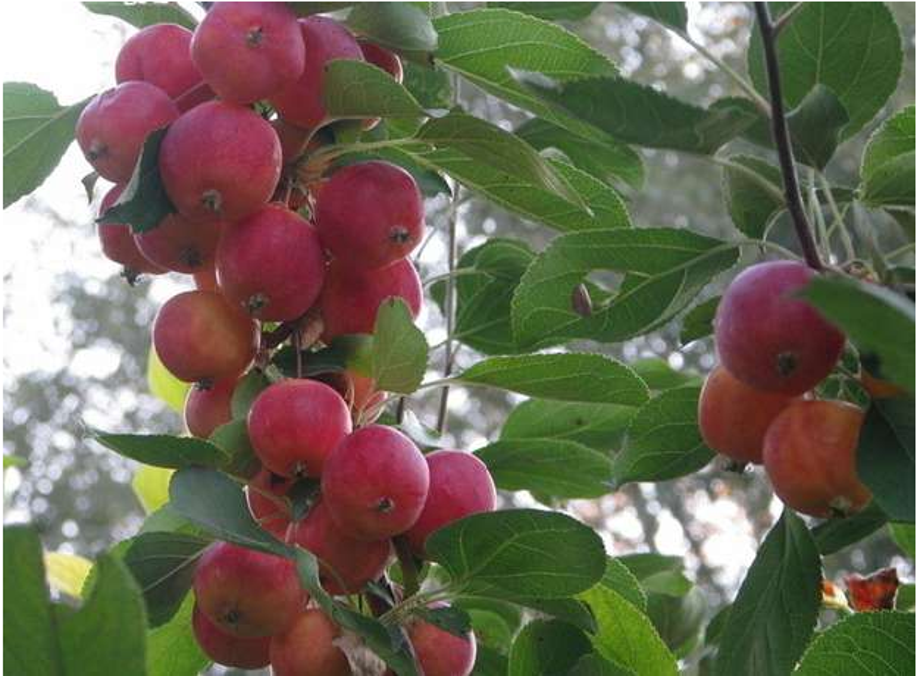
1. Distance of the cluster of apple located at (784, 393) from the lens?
55.9 centimetres.
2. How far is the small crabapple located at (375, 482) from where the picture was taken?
58.4 centimetres.
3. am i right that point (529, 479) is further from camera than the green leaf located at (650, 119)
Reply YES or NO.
YES.
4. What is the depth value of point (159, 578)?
64.8 centimetres.
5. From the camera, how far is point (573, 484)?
75.1 centimetres.
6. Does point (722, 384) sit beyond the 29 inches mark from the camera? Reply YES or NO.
NO.
